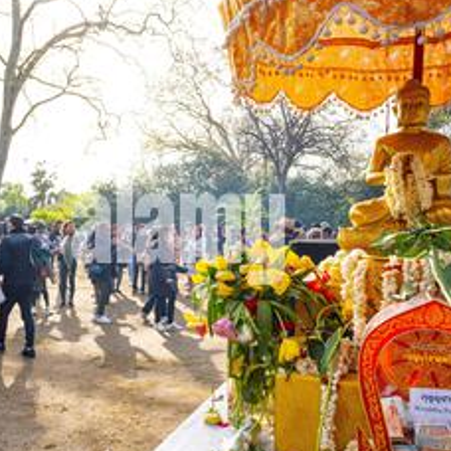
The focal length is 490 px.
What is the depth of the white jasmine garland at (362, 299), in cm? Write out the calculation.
Edge pixels: (360, 260), (360, 340)
Real size ≈ 35.4 cm
Apparent size = 340 - 260 = 80 px
Depth = focal length * real size / apparent size = 490 * 35.4 / 80 = 216.8 cm
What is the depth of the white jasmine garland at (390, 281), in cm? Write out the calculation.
Edge pixels: (392, 256), (392, 303)
Real size ≈ 18.7 cm
Apparent size = 303 - 256 = 47 px
Depth = focal length * real size / apparent size = 490 * 18.7 / 47 = 195.0 cm
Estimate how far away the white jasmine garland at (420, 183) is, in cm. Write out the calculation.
Edge pixels: (413, 154), (427, 210)
Real size ≈ 28.2 cm
Apparent size = sqrt((427 - 413)^2 + (210 - 154)^2) = 58 px
Depth = focal length * real size / apparent size = 490 * 28.2 / 58 = 238.2 cm
